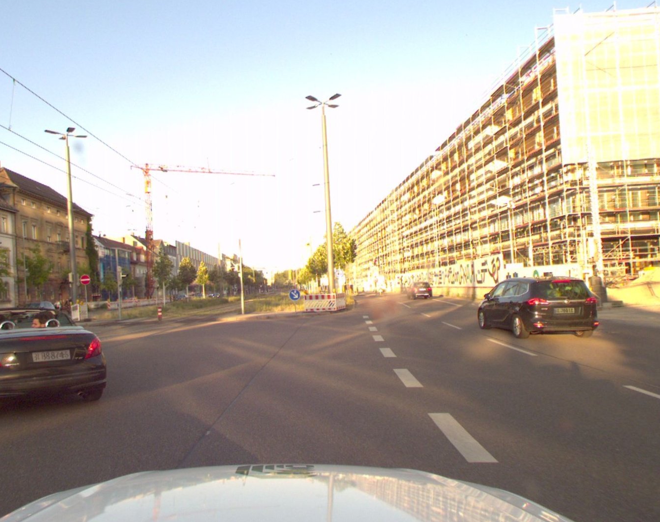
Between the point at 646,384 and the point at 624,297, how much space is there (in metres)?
21.1

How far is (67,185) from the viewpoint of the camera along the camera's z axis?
95.8 feet

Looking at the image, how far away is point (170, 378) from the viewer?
8016 mm

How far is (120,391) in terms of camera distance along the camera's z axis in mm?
7041

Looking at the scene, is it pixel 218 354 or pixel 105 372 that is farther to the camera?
pixel 218 354

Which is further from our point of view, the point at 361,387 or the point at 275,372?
the point at 275,372

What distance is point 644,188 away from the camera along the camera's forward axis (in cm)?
4276

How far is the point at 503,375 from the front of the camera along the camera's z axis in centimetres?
802

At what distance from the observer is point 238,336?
49.4 feet

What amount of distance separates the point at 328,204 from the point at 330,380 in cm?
2143

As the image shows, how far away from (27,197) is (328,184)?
1779 inches

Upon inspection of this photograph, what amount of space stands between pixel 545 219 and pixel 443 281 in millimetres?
11858

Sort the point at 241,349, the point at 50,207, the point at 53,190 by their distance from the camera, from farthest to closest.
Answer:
the point at 53,190 > the point at 50,207 > the point at 241,349

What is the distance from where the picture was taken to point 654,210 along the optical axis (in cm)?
4349

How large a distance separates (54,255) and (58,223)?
4.50m

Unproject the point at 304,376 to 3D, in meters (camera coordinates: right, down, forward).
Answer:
(-0.49, 1.96, 8.13)

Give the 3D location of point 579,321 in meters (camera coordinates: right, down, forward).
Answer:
(5.77, 1.45, 12.15)

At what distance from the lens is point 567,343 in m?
12.0

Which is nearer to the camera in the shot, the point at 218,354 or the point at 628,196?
the point at 218,354

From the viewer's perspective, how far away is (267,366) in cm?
920

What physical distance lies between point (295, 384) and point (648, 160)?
45308mm

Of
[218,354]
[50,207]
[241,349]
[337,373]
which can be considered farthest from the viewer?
[50,207]

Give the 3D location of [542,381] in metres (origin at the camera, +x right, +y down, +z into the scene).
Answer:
(3.11, 1.80, 7.60)
